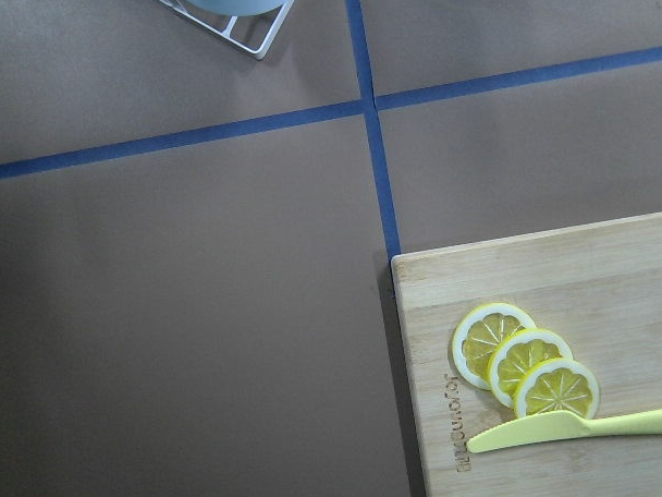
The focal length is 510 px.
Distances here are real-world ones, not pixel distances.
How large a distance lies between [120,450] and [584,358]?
1.113ft

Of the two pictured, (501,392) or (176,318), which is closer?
(501,392)

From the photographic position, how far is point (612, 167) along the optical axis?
0.36 meters

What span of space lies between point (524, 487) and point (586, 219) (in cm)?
19.4

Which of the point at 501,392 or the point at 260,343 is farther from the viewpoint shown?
the point at 260,343

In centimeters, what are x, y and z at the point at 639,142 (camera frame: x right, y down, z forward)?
(21.8, -7.5, 35.8)

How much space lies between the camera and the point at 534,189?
0.36 m

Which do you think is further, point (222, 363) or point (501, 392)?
point (222, 363)

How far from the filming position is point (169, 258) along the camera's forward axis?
14.35 inches

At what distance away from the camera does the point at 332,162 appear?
0.36 meters

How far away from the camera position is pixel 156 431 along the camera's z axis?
371 mm

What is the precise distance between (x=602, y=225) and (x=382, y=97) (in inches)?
6.91

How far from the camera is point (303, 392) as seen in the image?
1.212 feet

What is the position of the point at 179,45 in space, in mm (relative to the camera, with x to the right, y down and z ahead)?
(-107, -144, 356)

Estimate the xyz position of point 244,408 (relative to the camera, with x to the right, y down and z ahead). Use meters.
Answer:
(-0.063, 0.117, 0.370)

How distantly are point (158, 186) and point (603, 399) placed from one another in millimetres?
347

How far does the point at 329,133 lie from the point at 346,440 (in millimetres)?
223

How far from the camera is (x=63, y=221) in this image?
14.30 inches

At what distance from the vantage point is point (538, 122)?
1.174 ft

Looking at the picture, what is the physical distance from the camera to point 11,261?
0.36m

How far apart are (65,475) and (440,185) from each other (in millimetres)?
348
